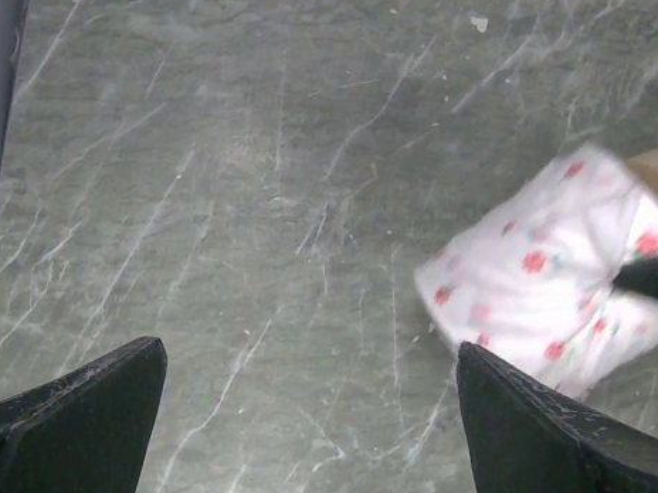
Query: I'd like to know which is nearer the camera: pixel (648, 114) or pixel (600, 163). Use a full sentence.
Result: Between pixel (648, 114) and pixel (600, 163), the lens is nearest to pixel (600, 163).
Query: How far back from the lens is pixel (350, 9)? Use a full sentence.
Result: Pixel (350, 9) appears at a camera distance of 41 cm.
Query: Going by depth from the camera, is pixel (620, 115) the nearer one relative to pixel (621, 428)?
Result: Nope
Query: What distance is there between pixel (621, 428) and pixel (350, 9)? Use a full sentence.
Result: Pixel (621, 428) and pixel (350, 9) sit about 38 cm from each other.
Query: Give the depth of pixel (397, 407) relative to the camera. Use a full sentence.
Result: From where the picture was taken, pixel (397, 407) is about 37 cm away.
